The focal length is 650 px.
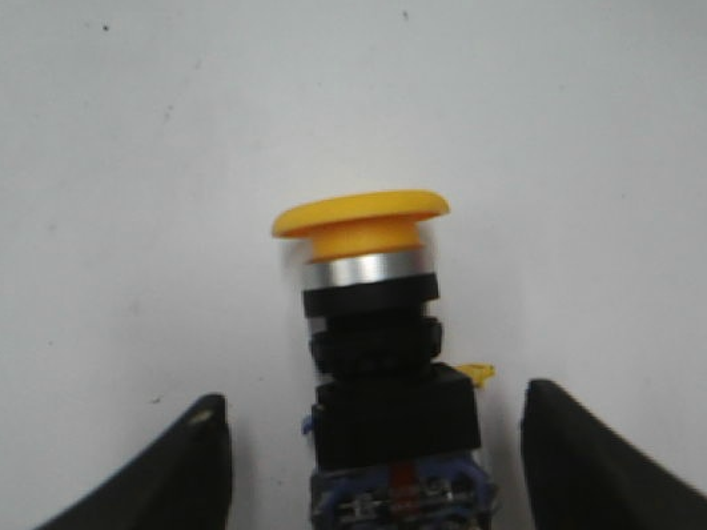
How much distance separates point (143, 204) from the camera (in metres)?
0.16

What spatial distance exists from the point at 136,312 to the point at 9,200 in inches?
1.51

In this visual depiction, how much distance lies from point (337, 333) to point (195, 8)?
0.09 metres

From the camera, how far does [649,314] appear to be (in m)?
0.16

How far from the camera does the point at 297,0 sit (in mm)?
162

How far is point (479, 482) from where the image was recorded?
126mm

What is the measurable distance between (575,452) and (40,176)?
0.13 metres

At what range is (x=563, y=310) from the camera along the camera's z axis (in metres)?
0.16

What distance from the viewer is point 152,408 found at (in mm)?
153

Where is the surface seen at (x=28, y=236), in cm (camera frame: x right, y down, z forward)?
(-7.4, -0.7, 15.4)

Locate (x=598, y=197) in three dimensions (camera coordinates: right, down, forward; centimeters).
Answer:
(6.2, -1.7, 16.4)

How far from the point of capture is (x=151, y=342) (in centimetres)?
15.4

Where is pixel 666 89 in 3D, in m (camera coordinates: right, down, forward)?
(0.080, -0.045, 0.167)

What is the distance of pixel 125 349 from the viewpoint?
0.15 m

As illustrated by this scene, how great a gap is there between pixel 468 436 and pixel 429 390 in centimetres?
1.1

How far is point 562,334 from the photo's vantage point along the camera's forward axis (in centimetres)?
16.1

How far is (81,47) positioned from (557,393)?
0.432 feet

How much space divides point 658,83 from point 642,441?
90 millimetres
